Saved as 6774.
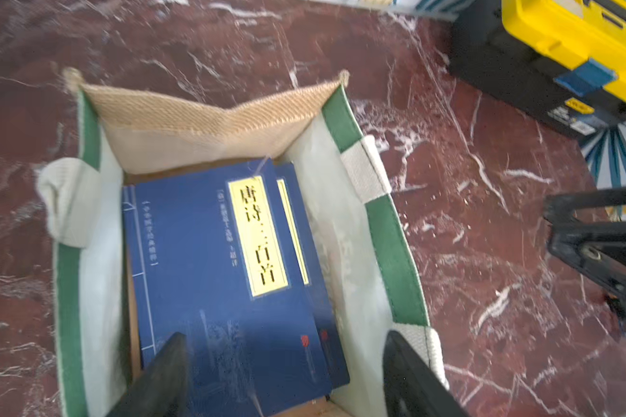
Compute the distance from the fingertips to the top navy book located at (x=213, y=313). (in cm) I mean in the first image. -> 18
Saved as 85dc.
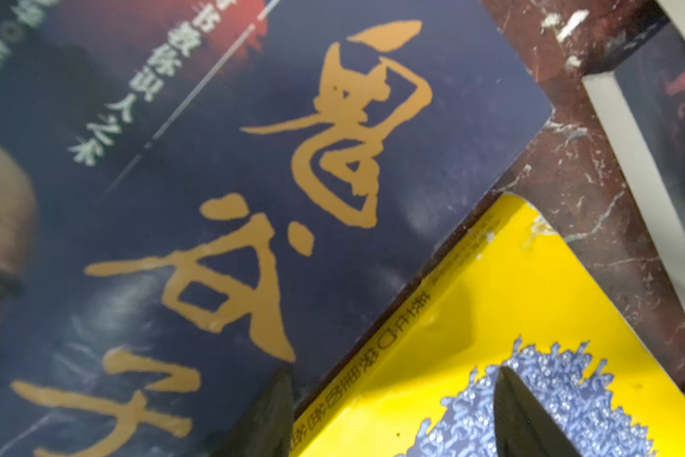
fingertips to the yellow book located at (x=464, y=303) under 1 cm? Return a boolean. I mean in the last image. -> False
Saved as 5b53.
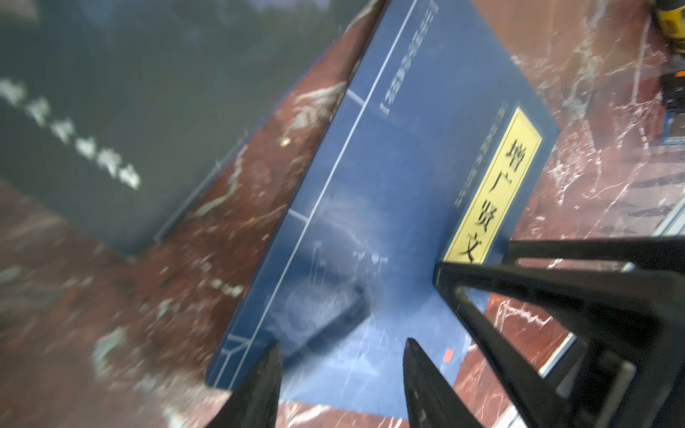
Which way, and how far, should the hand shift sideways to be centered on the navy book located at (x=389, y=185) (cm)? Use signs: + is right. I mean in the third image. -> 2
